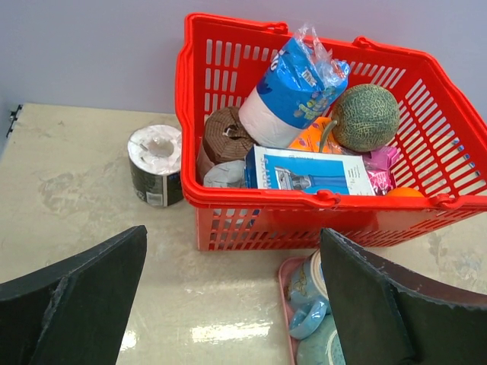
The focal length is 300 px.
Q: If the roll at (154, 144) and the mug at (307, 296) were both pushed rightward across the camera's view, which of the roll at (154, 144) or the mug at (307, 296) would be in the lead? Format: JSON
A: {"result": "the mug"}
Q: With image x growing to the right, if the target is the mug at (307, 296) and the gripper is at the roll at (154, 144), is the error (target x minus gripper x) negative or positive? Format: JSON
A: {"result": "positive"}
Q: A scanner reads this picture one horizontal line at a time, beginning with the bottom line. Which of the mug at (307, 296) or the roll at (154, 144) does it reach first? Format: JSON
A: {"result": "the mug"}
